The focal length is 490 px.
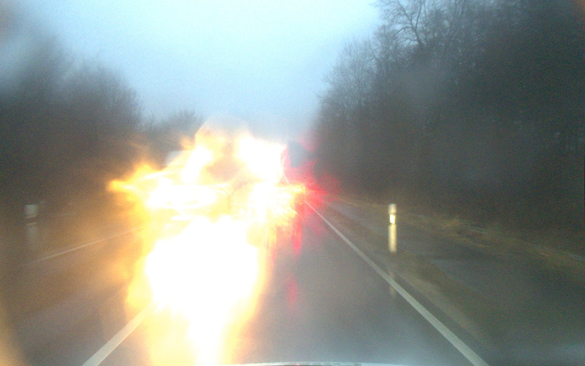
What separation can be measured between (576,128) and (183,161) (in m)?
14.0

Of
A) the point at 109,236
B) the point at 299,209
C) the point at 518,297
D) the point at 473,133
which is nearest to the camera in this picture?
the point at 518,297

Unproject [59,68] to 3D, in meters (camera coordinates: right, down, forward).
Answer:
(-11.63, -5.22, 24.11)

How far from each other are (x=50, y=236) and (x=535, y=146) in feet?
64.6

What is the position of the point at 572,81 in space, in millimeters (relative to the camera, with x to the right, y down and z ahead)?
(8849, -3026, 15853)

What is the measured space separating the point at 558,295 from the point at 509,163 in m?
17.9

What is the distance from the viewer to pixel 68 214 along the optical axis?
1139 cm

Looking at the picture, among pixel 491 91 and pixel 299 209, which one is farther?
pixel 491 91

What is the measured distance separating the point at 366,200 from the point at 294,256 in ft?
33.7

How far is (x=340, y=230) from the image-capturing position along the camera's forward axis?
51.2 feet

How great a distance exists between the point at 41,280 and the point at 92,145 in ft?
50.4

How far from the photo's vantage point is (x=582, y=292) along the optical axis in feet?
27.6

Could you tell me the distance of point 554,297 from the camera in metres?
7.52

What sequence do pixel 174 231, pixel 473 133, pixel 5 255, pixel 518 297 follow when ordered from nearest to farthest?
pixel 518 297 → pixel 5 255 → pixel 174 231 → pixel 473 133

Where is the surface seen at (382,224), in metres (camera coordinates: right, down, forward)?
(1.94, 0.98, 11.21)

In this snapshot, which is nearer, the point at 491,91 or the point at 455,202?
the point at 491,91

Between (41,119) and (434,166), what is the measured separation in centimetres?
2785

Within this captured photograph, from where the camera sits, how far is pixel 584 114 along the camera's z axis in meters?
17.0

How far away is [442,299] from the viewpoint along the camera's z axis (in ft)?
22.8

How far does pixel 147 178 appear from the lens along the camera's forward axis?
35016mm

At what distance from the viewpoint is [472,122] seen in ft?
83.7

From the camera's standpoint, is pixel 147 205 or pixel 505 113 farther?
pixel 147 205

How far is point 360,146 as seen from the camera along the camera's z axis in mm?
61838
